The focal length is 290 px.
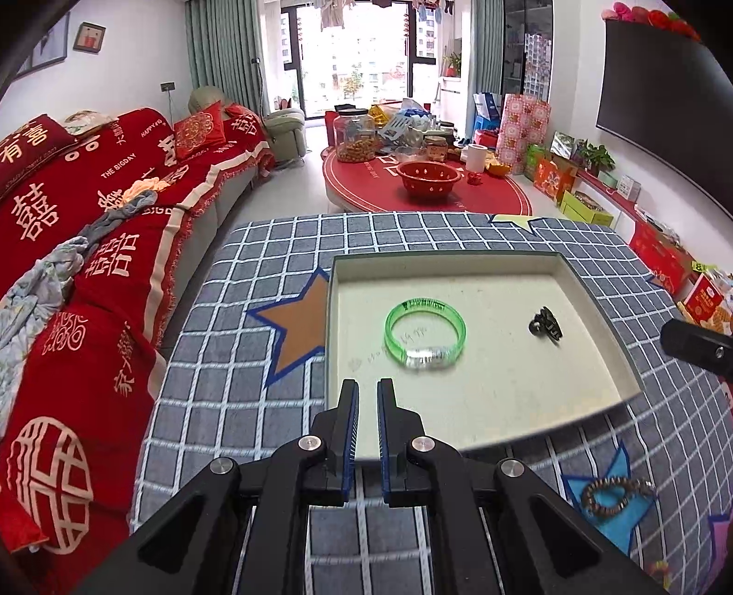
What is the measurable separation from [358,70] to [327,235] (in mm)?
4493

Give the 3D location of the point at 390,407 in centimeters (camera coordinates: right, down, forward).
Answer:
(0.9, 3.9, 9.6)

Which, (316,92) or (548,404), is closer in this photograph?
(548,404)

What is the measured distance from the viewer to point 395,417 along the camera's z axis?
0.091m

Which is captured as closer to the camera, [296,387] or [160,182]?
[296,387]

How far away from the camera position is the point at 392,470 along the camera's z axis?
0.229ft

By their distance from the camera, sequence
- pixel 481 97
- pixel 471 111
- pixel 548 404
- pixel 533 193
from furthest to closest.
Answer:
pixel 471 111
pixel 481 97
pixel 533 193
pixel 548 404

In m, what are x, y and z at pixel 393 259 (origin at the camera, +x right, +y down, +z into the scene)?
(0.030, -0.041, 0.311)

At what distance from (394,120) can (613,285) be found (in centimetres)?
114.2

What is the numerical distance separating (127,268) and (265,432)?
78.3cm

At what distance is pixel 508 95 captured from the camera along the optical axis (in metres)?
1.842

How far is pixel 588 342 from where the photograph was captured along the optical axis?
246 millimetres

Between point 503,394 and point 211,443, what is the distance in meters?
0.252

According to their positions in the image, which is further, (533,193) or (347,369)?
(533,193)

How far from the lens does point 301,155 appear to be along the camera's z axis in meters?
2.232

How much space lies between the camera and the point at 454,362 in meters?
0.239

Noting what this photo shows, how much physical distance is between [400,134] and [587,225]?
883 mm

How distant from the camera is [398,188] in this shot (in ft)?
2.675

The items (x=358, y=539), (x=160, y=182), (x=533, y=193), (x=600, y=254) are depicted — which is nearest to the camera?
(x=358, y=539)

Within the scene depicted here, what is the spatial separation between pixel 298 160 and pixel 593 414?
2.851 metres

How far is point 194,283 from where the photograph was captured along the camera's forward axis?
1.109 m

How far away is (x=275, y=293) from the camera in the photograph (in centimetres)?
32.0

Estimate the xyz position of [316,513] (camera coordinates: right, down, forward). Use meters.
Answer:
(-0.036, 0.149, 0.155)
